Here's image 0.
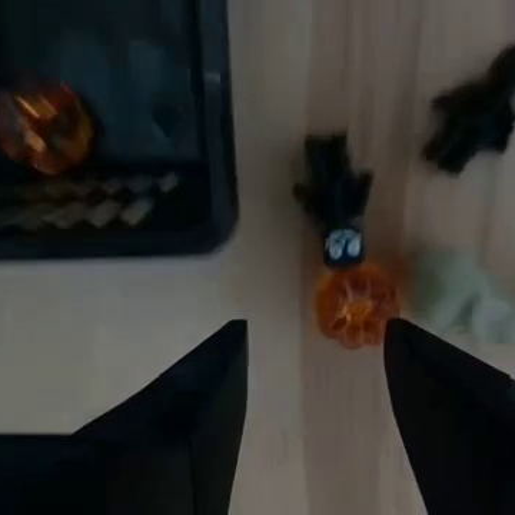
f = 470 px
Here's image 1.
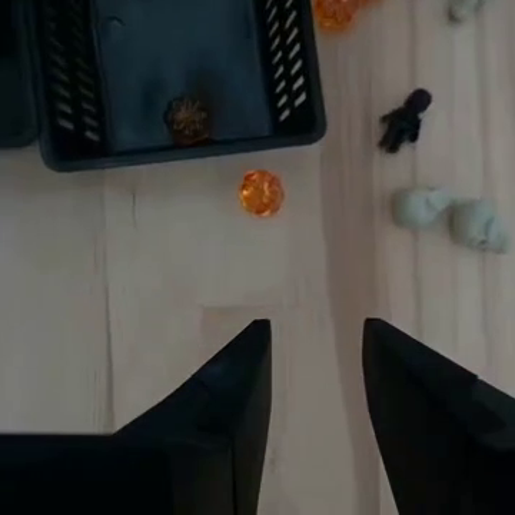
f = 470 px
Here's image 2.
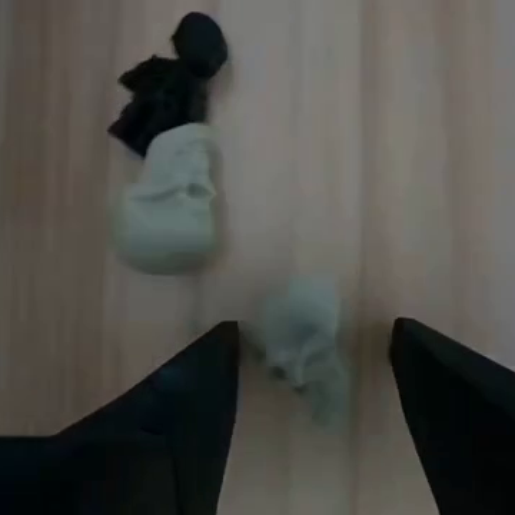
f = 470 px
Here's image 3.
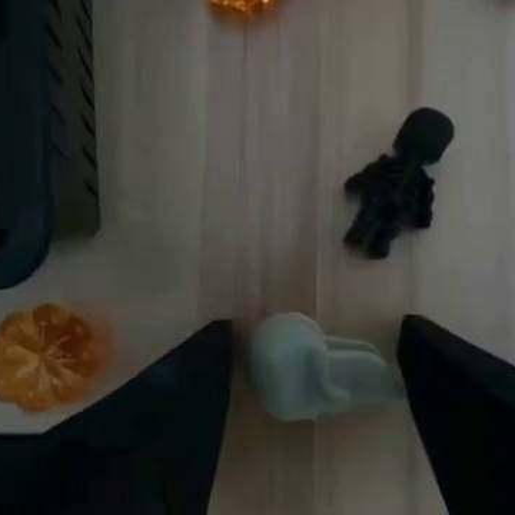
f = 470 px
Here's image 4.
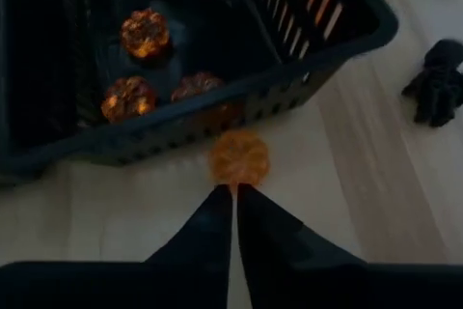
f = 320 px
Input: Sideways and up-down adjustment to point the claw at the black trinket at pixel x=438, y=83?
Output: 8.1 centimeters right and 3.6 centimeters up
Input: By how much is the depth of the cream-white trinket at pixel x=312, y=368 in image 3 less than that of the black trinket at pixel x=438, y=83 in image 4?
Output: 2.7 centimeters
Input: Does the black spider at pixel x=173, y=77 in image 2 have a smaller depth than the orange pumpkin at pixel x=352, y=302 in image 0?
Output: Yes
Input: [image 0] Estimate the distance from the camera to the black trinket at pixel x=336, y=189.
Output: 11.8 centimeters
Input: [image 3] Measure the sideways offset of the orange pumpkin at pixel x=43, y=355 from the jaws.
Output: 5.9 centimeters left
